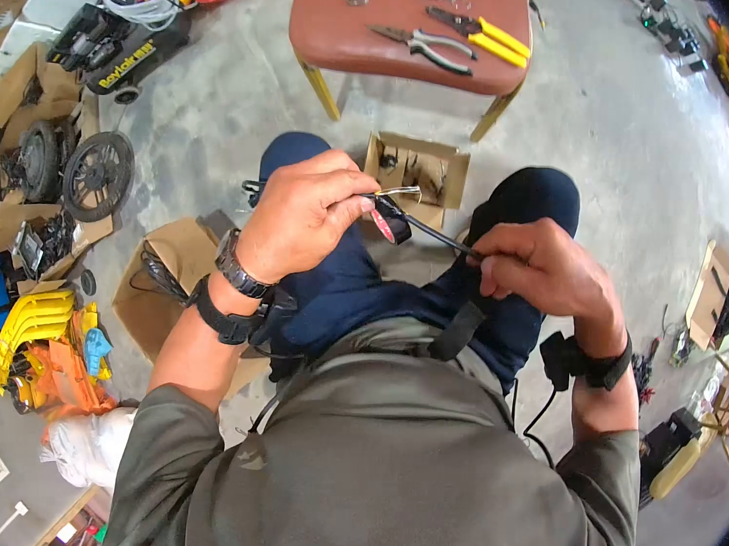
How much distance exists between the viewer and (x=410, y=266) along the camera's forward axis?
0.842 meters

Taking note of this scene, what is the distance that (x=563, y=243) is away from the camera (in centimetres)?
20.2

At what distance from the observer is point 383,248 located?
0.836 meters

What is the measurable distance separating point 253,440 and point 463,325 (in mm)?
262

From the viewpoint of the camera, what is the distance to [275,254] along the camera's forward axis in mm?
229

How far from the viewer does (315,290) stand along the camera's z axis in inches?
15.58

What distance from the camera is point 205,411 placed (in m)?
0.248

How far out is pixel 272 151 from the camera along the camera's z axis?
41.6cm

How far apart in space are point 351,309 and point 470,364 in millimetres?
174

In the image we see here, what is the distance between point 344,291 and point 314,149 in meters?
0.215

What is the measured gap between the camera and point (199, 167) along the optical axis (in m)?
0.862

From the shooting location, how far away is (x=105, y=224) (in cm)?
89.0

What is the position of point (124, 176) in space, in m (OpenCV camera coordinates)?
(-0.926, -0.389, 0.844)

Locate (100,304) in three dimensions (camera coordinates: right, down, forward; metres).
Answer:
(-1.358, 0.159, 1.093)

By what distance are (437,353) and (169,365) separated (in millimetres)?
298

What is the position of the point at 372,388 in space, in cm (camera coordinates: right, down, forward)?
(0.9, 11.0, 27.2)
